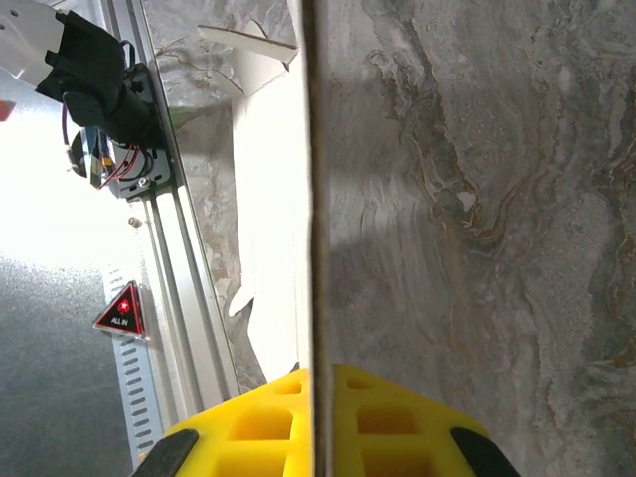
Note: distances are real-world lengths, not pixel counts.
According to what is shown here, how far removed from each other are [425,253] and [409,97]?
19.0 cm

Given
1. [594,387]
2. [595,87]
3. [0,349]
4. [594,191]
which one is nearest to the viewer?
[594,387]

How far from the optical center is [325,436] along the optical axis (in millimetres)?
62

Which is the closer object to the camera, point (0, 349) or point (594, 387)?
point (594, 387)

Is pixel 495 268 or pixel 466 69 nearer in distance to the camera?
pixel 495 268

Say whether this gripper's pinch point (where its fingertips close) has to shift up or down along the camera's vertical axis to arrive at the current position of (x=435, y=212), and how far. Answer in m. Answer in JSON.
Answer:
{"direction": "up", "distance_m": 0.064}

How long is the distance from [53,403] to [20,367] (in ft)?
0.213

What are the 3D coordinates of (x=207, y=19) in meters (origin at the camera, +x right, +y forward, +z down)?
(-0.161, 0.551, -0.315)

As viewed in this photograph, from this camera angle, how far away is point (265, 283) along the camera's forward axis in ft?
1.366

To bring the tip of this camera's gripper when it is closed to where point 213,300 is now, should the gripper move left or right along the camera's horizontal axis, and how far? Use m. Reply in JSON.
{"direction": "left", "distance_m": 0.119}

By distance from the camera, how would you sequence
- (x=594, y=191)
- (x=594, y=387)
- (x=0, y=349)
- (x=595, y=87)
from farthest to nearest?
(x=0, y=349), (x=595, y=87), (x=594, y=191), (x=594, y=387)

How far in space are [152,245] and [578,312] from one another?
459mm

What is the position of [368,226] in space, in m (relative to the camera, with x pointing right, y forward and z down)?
(0.053, 0.421, -0.014)

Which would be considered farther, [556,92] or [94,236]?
[94,236]

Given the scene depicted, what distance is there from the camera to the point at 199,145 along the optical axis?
49.2 centimetres

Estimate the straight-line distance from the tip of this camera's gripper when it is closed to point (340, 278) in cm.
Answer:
31.7

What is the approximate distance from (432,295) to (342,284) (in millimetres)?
92

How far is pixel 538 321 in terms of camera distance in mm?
364

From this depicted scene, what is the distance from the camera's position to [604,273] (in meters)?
0.365

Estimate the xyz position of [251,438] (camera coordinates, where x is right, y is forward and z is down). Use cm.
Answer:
(-1.3, 7.2, 3.7)

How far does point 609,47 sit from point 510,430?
1.382 feet

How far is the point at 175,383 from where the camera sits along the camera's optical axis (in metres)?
0.412

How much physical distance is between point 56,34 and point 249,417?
0.440m

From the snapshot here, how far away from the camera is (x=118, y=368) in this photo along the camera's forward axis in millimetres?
430

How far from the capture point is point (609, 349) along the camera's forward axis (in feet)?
1.138

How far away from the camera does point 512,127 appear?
42.2 cm

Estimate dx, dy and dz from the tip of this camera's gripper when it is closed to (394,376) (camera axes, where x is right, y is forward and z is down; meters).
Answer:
(0.071, 0.281, 0.097)
